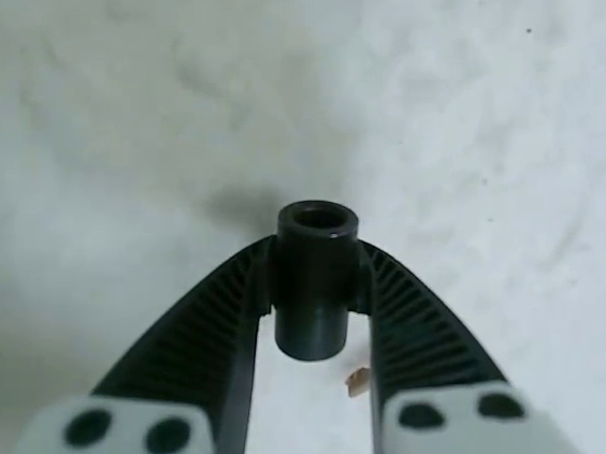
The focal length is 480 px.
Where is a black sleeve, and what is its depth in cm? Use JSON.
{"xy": [316, 296], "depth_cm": 11.7}
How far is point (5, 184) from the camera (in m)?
0.132
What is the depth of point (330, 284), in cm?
11.7
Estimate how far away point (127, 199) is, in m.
0.136
